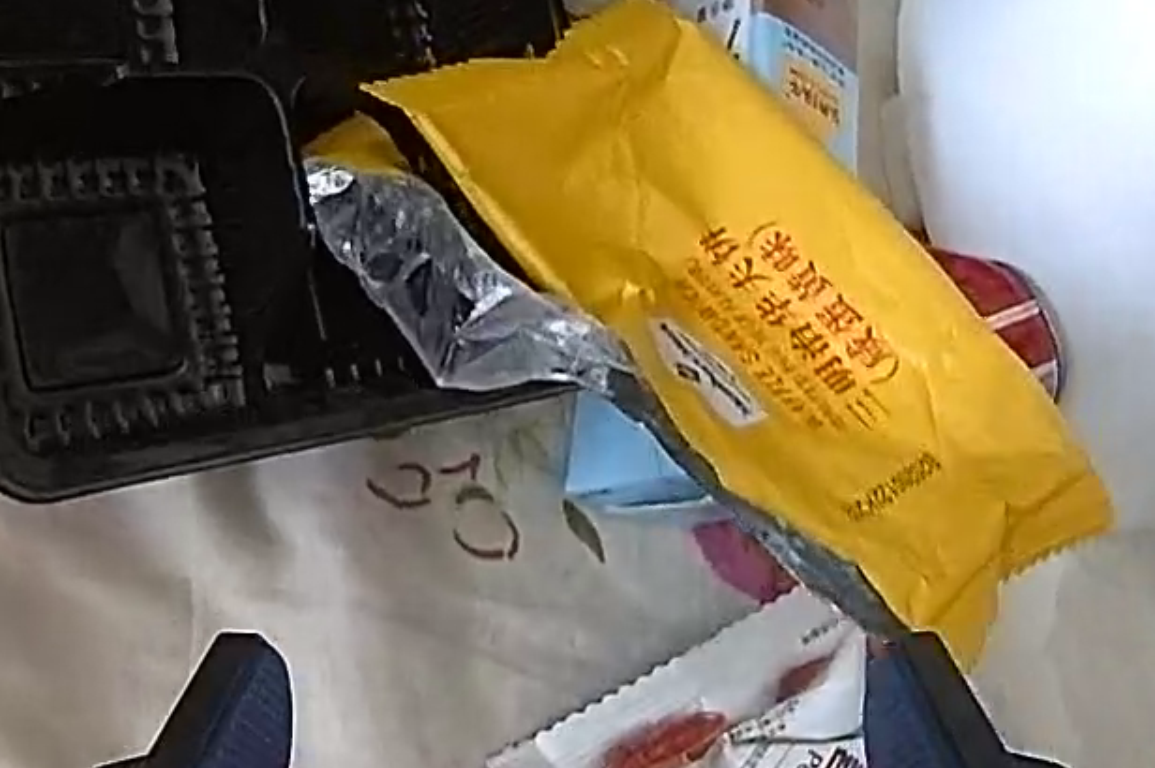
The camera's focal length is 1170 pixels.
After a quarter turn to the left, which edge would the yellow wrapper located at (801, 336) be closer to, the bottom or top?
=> top
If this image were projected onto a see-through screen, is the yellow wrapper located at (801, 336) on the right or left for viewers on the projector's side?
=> right
